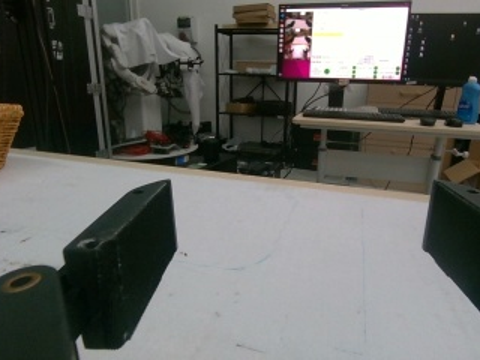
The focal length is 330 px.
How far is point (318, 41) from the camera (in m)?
1.549
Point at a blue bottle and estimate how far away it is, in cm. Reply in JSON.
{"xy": [471, 90], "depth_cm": 132.1}
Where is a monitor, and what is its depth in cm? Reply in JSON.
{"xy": [341, 38], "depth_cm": 151.7}
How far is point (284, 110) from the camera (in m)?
2.891
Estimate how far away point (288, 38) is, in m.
1.587
